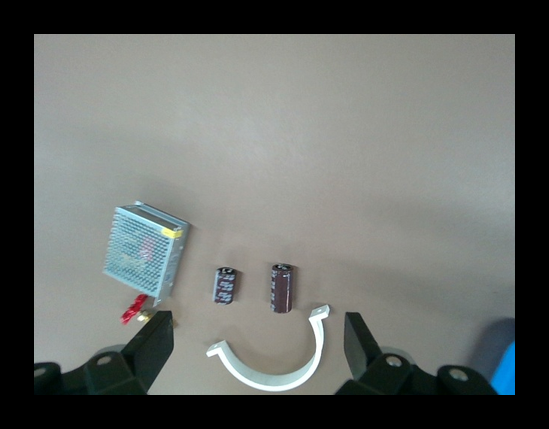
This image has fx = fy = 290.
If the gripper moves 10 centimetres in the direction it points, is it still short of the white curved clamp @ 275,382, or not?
yes
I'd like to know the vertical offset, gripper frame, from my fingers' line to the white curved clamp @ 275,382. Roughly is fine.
down: 20 centimetres
